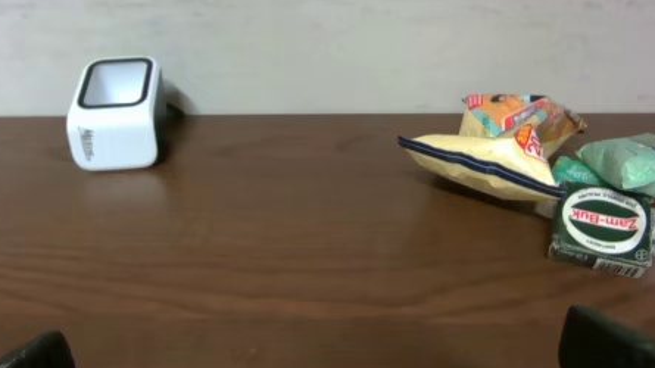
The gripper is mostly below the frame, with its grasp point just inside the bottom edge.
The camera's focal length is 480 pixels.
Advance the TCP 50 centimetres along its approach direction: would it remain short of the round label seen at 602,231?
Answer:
No
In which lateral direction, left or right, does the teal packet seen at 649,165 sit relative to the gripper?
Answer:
right
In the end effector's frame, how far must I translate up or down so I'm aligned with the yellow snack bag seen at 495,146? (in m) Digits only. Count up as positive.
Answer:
-0.057
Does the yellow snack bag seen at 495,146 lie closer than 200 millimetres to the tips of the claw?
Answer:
No
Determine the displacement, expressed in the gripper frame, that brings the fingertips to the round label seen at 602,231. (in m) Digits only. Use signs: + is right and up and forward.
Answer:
0.214, -0.100, 0.228
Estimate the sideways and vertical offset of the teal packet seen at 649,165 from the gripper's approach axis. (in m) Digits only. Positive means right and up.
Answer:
0.243, -0.053
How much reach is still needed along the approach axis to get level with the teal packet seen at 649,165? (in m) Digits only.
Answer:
0.241
